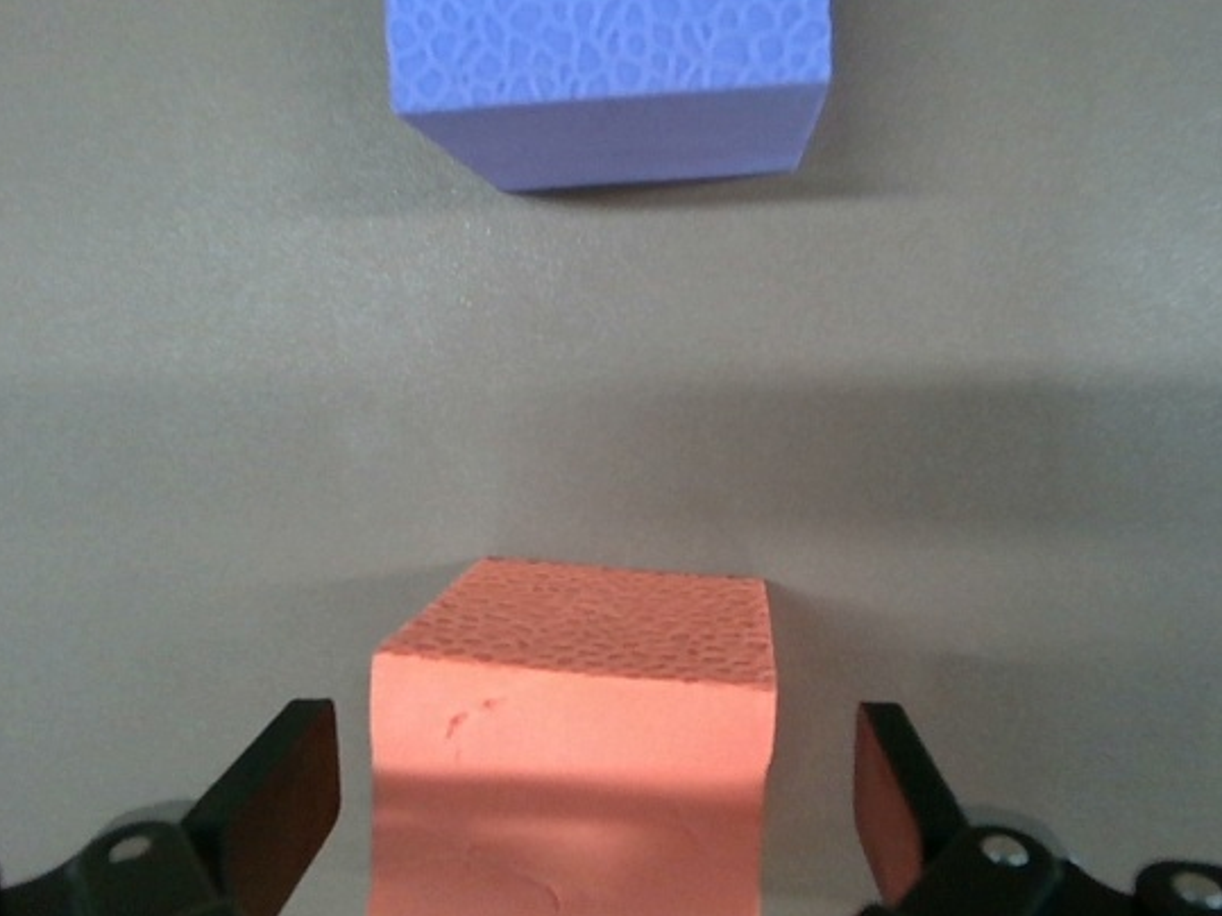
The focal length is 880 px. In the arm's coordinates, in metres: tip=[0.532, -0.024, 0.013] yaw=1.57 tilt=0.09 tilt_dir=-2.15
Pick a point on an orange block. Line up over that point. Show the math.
Orange block: at (576, 772)
Going straight down, the gripper lands at: (595, 752)
Gap right in the image ≈ 0.003 m
Gap up in the image ≈ 0.014 m (as if seen from straight overhead; perspective puts the point's pixel below the landing spot)
Image right, in the arm's axes = (cos(yaw), sin(yaw)) = (cos(1.57), sin(1.57)) = (0.001, 1.000)
Image up, in the arm's axes = (-sin(yaw), cos(yaw)) = (-1.000, 0.001)
Move = gap right × image right + gap up × image up = 0.003 × (0.001, 1.000) + 0.014 × (-1.000, 0.001) = (-0.014, 0.003) m
Goal = tip + move = (0.532, -0.024) + (-0.014, 0.003) = (0.518, -0.021) m
Distance to move = √((-0.014)² + 0.003²) = 0.014 m
Lined up already (within 0.02 m)? 0.014 < 0.02, so yes
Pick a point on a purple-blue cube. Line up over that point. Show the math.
Purple-blue cube: at (604, 14)
Going straight down, the gripper lands at: (595, 752)
Gap right in the image ≈ 0.009 m
Gap up in the image ≈ 0.118 m
Image right, in the arm's axes = (cos(yaw), sin(yaw)) = (cos(1.57), sin(1.57)) = (0.001, 1.000)
Image up, in the arm's axes = (-sin(yaw), cos(yaw)) = (-1.000, 0.001)
Move = gap right × image right + gap up × image up = 0.009 × (0.001, 1.000) + 0.118 × (-1.000, 0.001) = (-0.118, 0.009) m
Goal = tip + move = (0.532, -0.024) + (-0.118, 0.009) = (0.414, -0.015) m
Distance to move = √((-0.118)² + 0.009²) = 0.118 m
Lined up already (within 0.02 m)? 0.118 ≥ 0.02, so no
